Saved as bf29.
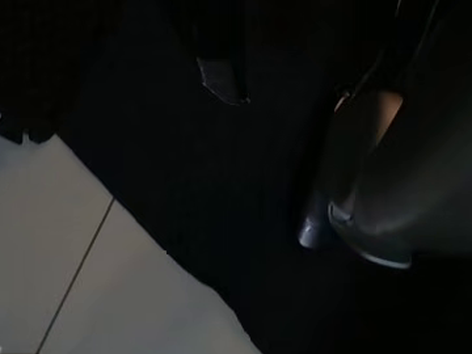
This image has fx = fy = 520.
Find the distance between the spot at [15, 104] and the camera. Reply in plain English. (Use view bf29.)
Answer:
21 in.
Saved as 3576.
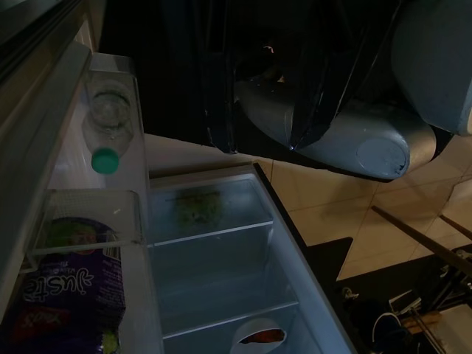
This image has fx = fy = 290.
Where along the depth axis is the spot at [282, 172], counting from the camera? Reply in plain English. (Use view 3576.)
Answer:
Close to 45 in.
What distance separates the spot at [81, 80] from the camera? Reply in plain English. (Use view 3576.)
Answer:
About 14 in.
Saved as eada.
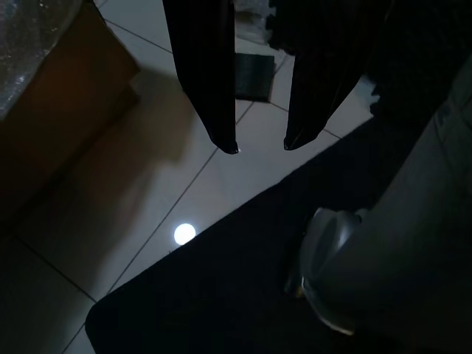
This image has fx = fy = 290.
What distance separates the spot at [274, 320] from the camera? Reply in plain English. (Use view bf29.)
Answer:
The depth is 22 in.
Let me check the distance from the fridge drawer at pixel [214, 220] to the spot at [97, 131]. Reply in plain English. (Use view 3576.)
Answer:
I'd say 19 in.
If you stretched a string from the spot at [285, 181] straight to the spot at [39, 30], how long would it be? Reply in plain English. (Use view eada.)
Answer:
Straight line: 18 in.
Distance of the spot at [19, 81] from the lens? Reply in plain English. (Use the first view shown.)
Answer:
Roughly 21 in from the viewpoint.
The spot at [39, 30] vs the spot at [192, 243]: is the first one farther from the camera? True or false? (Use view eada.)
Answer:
False
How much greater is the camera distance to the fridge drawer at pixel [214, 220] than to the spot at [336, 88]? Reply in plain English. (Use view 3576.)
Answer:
31 in behind.
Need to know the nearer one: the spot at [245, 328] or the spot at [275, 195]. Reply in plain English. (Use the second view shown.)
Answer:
the spot at [245, 328]
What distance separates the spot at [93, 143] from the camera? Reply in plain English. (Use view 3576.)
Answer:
Roughly 17 in from the viewpoint.
